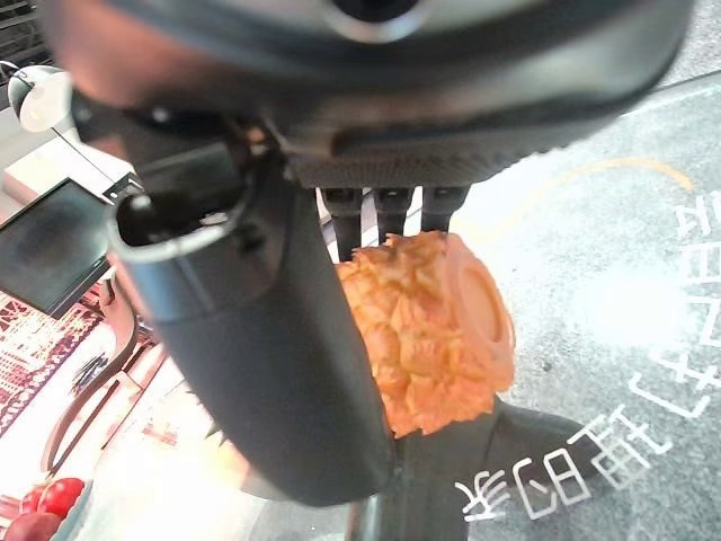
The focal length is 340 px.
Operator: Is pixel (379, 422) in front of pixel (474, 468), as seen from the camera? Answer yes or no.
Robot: yes
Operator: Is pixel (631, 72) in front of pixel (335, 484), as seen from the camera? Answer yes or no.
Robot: yes
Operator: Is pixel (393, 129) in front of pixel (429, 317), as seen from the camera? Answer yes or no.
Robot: yes
